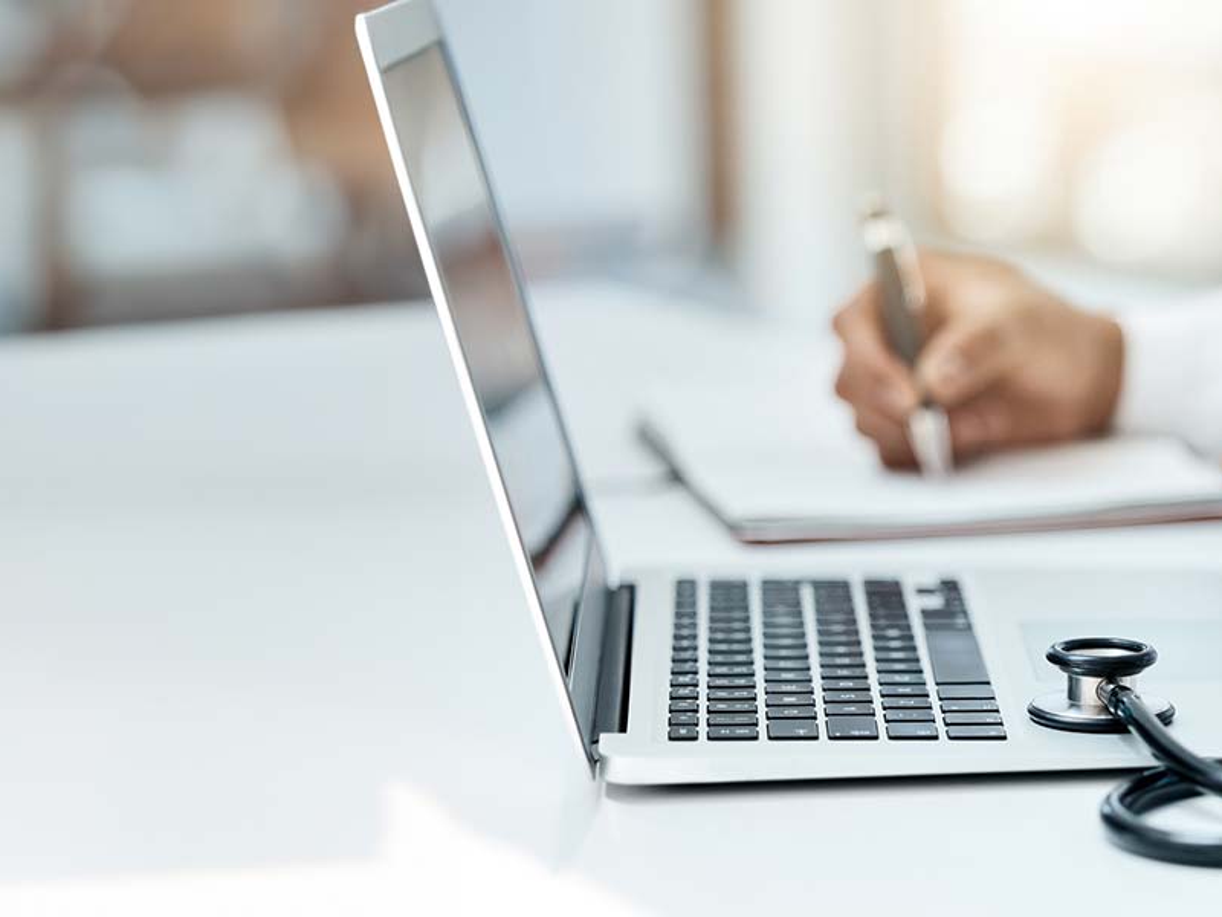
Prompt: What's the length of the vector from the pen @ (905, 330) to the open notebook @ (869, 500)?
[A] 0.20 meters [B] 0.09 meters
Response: [B] 0.09 meters

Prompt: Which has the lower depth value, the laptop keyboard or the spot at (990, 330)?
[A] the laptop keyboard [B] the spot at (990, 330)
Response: [A] the laptop keyboard

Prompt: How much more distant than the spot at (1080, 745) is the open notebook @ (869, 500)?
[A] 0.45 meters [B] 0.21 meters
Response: [A] 0.45 meters

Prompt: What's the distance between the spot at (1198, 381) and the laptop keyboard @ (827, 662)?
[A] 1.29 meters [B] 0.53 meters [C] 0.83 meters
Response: [B] 0.53 meters

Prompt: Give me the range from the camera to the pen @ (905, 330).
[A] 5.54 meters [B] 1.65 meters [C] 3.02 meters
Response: [B] 1.65 meters

